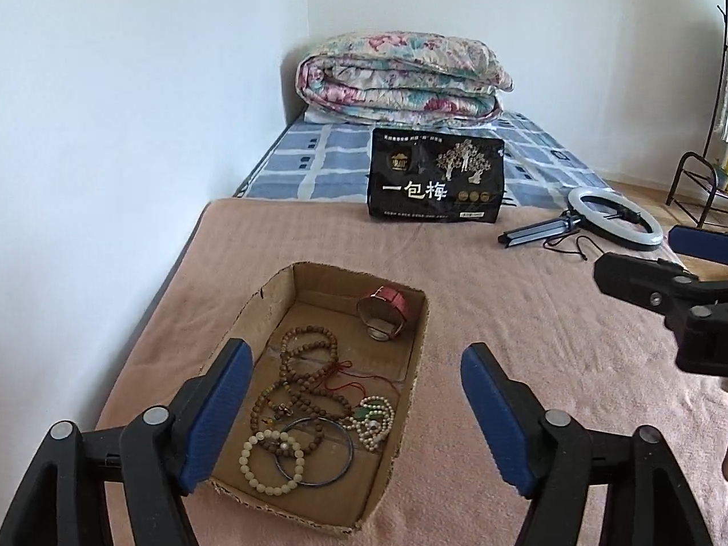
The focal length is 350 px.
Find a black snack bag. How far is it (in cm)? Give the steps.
Location: (426, 176)
Edge pixels: (433, 220), (440, 133)
Apparent span = sqrt((440 - 433)^2 + (220 - 133)^2) = 87 px
Real span: about 14.8 cm
Depth = focal length * real span / apparent span = 350 * 14.8 / 87 = 59.5 cm
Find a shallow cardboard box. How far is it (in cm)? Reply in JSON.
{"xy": [302, 294], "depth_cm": 42.8}
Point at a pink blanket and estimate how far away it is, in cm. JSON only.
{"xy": [432, 501], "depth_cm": 24.2}
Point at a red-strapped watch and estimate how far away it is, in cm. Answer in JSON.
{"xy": [385, 315], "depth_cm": 38.5}
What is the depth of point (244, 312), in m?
0.339
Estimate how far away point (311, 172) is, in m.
0.815
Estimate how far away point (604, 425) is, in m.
0.275
